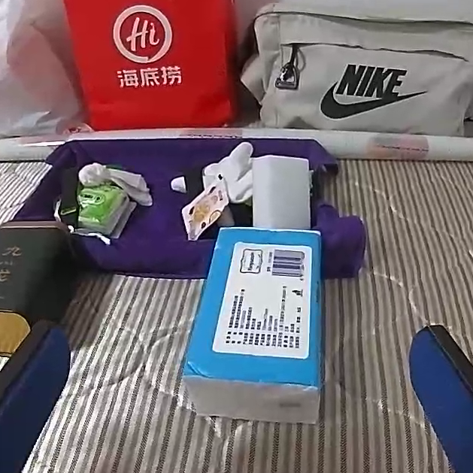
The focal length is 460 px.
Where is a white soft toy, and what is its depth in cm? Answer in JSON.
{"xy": [232, 170], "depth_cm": 49.8}
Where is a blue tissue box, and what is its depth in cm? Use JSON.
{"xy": [253, 356], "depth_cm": 29.2}
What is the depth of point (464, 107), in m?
0.595
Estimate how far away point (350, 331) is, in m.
0.378
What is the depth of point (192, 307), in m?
0.412
